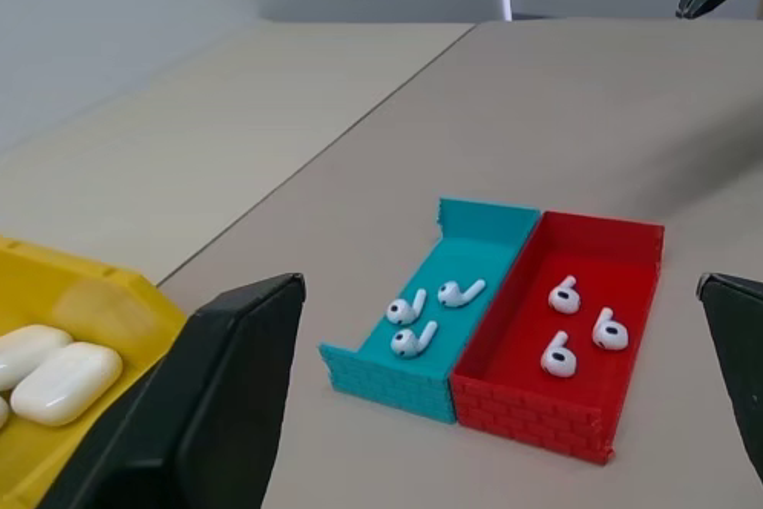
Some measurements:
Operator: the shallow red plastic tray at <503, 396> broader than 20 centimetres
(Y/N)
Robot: N
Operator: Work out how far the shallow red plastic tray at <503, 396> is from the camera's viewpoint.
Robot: 263 millimetres
